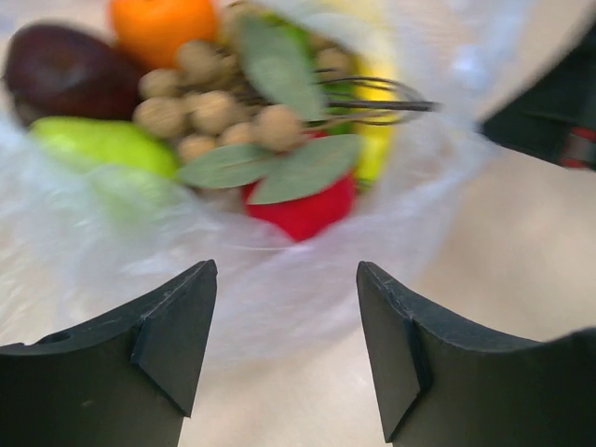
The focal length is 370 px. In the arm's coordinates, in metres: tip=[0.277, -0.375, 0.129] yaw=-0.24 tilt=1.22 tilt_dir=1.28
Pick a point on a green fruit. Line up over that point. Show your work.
Green fruit: at (86, 143)
Where the gripper would land: (270, 304)
Error right in the image ≈ -0.103 m
Error up in the image ≈ 0.073 m
Image right, in the arm's axes = (cos(yaw), sin(yaw)) = (cos(-0.24), sin(-0.24)) = (0.971, -0.238)
Image up, in the arm's axes = (-sin(yaw), cos(yaw)) = (0.238, 0.971)
Move = error right × image right + error up × image up = -0.103 × (0.971, -0.238) + 0.073 × (0.238, 0.971) = (-0.083, 0.095) m
Target = tip + move = (0.277, -0.375) + (-0.083, 0.095) = (0.194, -0.280) m
Length of the move = √((-0.083)² + 0.095²) = 0.126 m
Lined up before the move (within 0.02 m)? 0.126 ≥ 0.02, so no
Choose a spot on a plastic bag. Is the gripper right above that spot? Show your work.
Plastic bag: at (73, 261)
Where the gripper would land: (270, 304)
Error right in the image ≈ -0.136 m
Error up in the image ≈ 0.027 m
Image right, in the arm's axes = (cos(yaw), sin(yaw)) = (cos(-0.24), sin(-0.24)) = (0.971, -0.238)
Image up, in the arm's axes = (-sin(yaw), cos(yaw)) = (0.238, 0.971)
Move = error right × image right + error up × image up = -0.136 × (0.971, -0.238) + 0.027 × (0.238, 0.971) = (-0.126, 0.059) m
Target = tip + move = (0.277, -0.375) + (-0.126, 0.059) = (0.151, -0.316) m
Length of the move = √((-0.126)² + 0.059²) = 0.139 m
Lined up (within 0.02 m)? 0.139 ≥ 0.02, so no
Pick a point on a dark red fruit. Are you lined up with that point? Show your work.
Dark red fruit: at (62, 72)
Where the gripper would land: (270, 304)
Error right in the image ≈ -0.122 m
Error up in the image ≈ 0.115 m
Image right, in the arm's axes = (cos(yaw), sin(yaw)) = (cos(-0.24), sin(-0.24)) = (0.971, -0.238)
Image up, in the arm's axes = (-sin(yaw), cos(yaw)) = (0.238, 0.971)
Move = error right × image right + error up × image up = -0.122 × (0.971, -0.238) + 0.115 × (0.238, 0.971) = (-0.091, 0.141) m
Target = tip + move = (0.277, -0.375) + (-0.091, 0.141) = (0.186, -0.234) m
Length of the move = √((-0.091)² + 0.141²) = 0.168 m
Lined up (within 0.02 m)? 0.168 ≥ 0.02, so no
